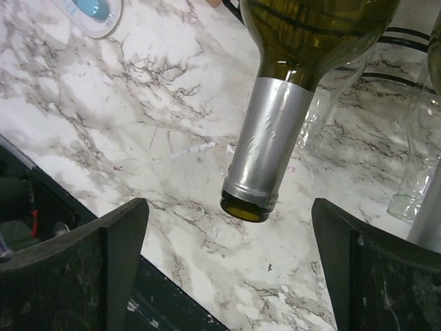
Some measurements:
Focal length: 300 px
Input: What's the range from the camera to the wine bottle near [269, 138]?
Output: 0.139 m
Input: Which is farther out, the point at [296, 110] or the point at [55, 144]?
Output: the point at [55, 144]
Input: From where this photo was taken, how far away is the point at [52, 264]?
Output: 0.077 m
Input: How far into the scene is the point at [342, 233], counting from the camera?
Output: 0.104 m
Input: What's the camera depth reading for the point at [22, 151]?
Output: 0.455 m
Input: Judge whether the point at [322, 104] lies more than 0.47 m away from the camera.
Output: no
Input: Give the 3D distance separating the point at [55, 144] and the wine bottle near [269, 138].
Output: 0.380 m
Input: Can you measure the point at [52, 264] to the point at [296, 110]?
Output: 0.109 m
